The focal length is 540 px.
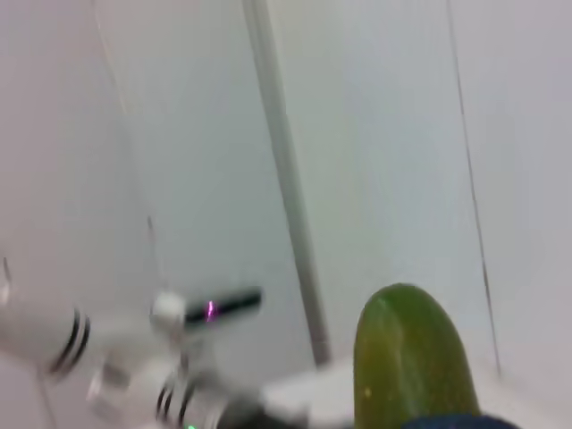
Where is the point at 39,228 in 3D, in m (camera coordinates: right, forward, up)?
(-0.534, 1.157, -0.026)

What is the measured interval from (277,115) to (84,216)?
47.2 centimetres

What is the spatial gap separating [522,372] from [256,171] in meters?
0.714

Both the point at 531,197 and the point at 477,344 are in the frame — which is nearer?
the point at 531,197

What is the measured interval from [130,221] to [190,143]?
216mm

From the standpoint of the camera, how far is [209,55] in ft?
3.761

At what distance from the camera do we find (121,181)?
117.0 cm

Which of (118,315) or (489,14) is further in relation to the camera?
(118,315)

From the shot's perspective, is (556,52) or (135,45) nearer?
(556,52)

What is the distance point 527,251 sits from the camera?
0.603 m

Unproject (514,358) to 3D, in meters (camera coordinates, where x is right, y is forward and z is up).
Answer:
(0.278, 0.683, -0.178)

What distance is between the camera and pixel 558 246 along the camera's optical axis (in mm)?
559

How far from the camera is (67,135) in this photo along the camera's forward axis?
3.708 feet

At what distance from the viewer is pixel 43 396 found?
1252 millimetres

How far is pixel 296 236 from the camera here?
1.269 m

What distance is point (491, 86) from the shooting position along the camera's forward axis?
0.580 metres

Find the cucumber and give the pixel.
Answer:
(407, 357)

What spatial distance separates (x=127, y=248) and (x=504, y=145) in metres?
0.868
